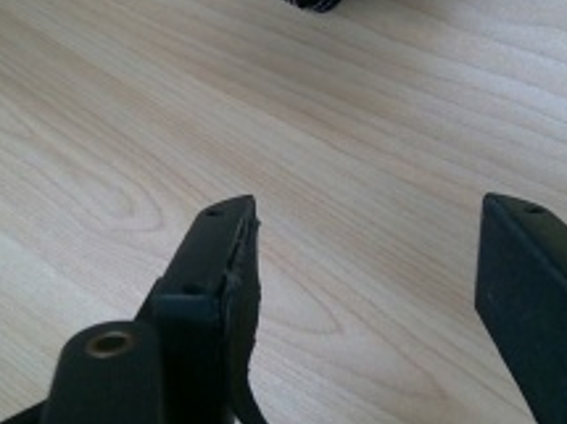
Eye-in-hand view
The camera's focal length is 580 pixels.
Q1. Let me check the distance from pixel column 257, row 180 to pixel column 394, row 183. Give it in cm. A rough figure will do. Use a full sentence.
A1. The Euclidean distance from pixel column 257, row 180 to pixel column 394, row 183 measures 5cm.

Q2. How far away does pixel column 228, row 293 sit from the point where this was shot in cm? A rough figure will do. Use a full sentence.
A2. Along the camera's viewing axis, pixel column 228, row 293 is 8cm out.

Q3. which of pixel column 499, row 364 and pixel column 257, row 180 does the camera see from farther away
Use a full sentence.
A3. Looking at pixel column 499, row 364 and pixel column 257, row 180, the one further back is pixel column 257, row 180.

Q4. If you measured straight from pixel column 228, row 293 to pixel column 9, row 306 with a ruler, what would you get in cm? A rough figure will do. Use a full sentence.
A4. The Euclidean distance from pixel column 228, row 293 to pixel column 9, row 306 measures 18cm.

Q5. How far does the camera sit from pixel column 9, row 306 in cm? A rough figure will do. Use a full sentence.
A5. From where the picture was taken, pixel column 9, row 306 is about 23cm away.

